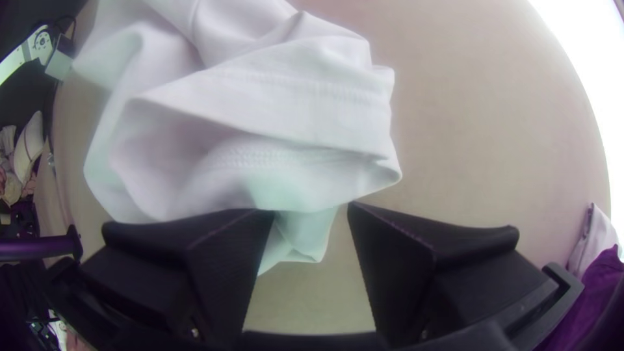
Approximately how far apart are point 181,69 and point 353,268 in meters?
0.186

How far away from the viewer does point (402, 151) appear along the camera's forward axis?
0.138 m

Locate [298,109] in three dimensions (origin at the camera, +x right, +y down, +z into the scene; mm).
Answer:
(-6, -16, 88)

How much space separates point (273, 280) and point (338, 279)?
0.146 feet

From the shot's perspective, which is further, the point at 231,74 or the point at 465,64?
the point at 465,64

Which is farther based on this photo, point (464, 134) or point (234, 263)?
point (464, 134)

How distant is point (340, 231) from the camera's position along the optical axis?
13.5 centimetres

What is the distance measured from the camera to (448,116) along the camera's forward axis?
0.454 ft

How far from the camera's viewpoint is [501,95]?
136mm

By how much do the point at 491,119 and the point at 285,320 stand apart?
0.723 feet

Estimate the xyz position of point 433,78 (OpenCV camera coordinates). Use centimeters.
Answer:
(8.9, -5.2, 14.3)

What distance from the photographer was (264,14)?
12.6cm

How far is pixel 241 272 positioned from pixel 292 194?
3.9 cm

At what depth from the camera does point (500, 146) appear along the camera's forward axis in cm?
13.1

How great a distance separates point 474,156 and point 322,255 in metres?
0.127

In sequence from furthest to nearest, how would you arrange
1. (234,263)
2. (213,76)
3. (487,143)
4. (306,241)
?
(487,143) → (306,241) → (213,76) → (234,263)

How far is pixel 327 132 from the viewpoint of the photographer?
0.089 metres

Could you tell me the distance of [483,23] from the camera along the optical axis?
0.479 feet

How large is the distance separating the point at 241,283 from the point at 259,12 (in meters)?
0.154

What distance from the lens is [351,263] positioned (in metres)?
0.131

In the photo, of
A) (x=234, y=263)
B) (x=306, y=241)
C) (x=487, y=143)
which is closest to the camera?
(x=234, y=263)

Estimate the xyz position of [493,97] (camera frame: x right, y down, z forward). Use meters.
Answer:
(0.149, -0.043, 0.137)

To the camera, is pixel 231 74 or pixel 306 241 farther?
pixel 306 241
